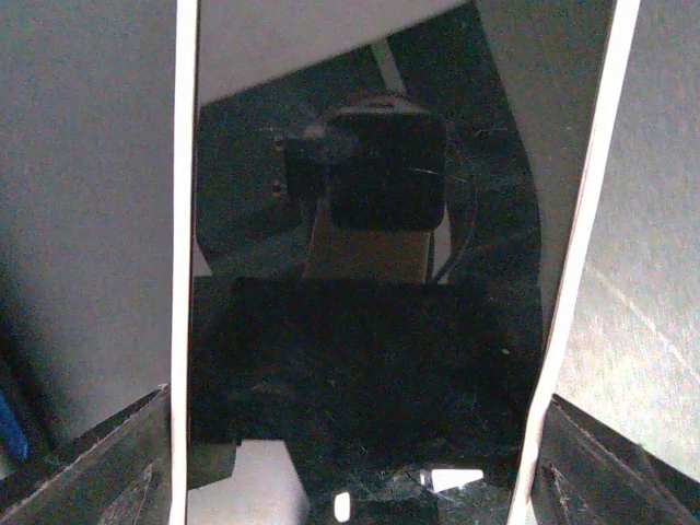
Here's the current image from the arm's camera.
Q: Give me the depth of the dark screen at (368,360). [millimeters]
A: Roughly 86 mm.
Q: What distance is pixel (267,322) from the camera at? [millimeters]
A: Roughly 85 mm.
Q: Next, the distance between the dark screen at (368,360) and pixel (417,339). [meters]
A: Roughly 0.011 m.
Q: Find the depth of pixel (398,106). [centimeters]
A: Roughly 7.7 cm.
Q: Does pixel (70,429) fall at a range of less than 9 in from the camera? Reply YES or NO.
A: YES.
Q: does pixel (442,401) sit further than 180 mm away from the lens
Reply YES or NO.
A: NO.
